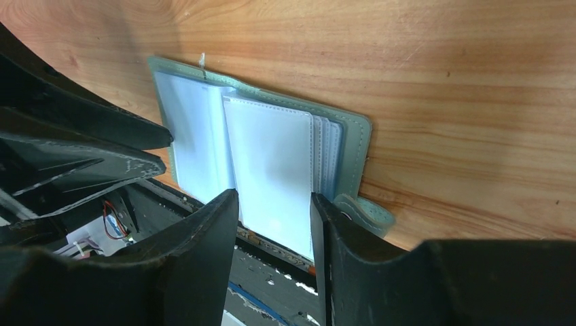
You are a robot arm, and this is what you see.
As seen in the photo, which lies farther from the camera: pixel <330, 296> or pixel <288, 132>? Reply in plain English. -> Probably pixel <288, 132>.
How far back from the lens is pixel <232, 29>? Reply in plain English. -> Maybe 5.7 inches.
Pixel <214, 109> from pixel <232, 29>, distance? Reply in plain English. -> It comes to 1.8 inches.
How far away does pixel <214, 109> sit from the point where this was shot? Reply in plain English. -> Somewhere near 6.7 inches.
